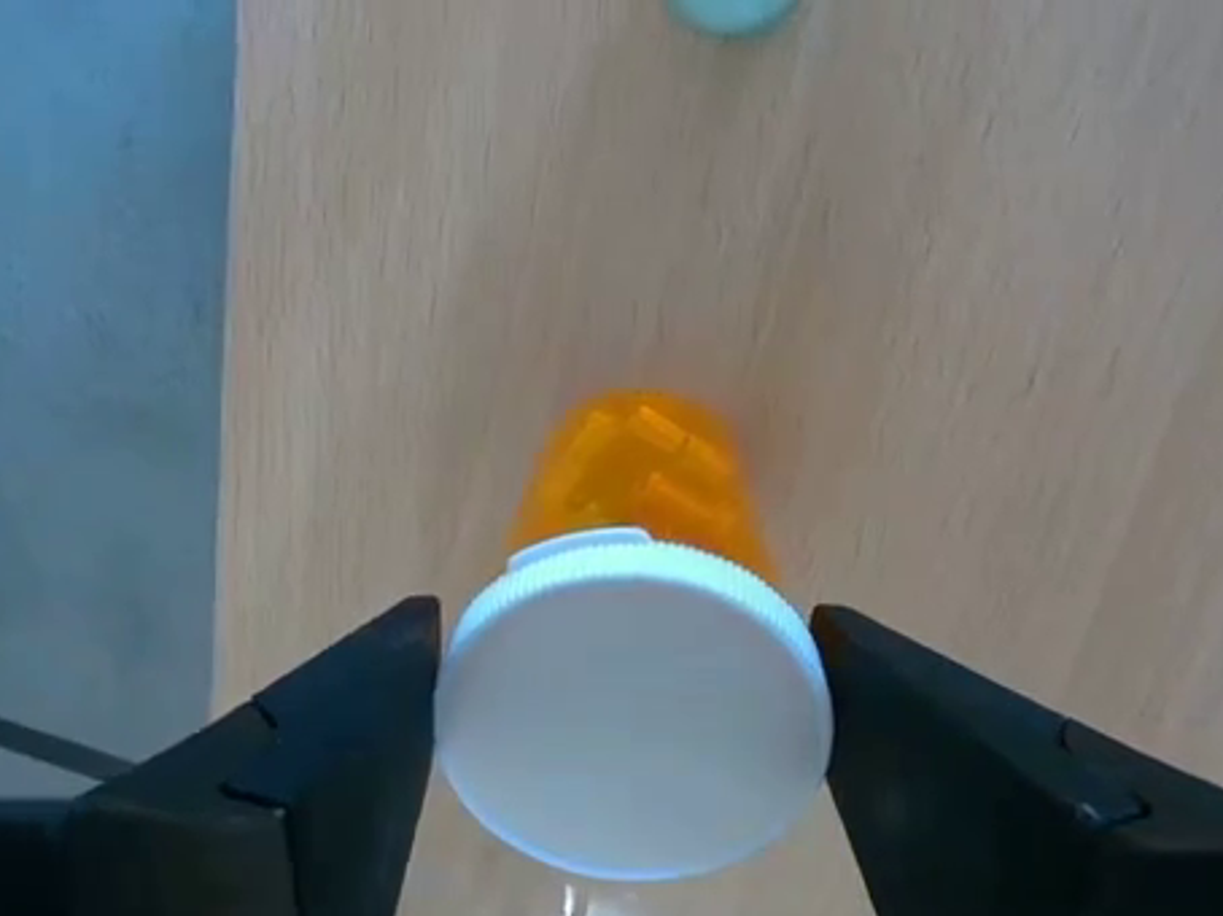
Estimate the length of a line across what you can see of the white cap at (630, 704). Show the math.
Actual size: about 4.2 cm
Edge pixels: (437, 704), (828, 704)
Apparent size = 828 - 437 = 391 px
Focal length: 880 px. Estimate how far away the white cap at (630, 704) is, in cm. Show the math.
Depth = focal length * actual size / apparent size = 880 * 4.2 / 391 = 9.5 cm
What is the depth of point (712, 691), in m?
0.091
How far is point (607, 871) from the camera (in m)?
0.102
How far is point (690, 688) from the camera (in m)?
0.091
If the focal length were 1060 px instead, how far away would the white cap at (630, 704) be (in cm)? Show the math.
Depth = focal length * actual size / apparent size = 1060 * 4.2 / 391 = 11.4 cm
